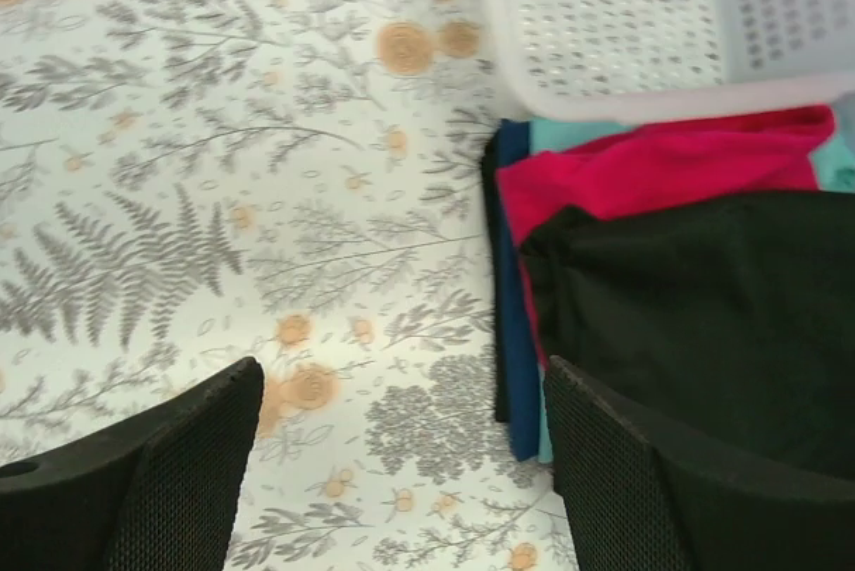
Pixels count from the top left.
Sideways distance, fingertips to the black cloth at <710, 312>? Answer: Right: 171 millimeters.
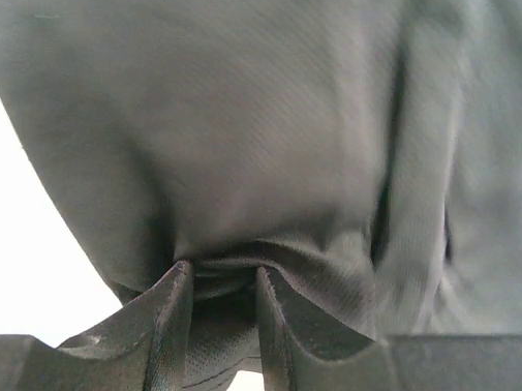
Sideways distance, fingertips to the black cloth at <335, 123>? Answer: Right: 31 millimeters.
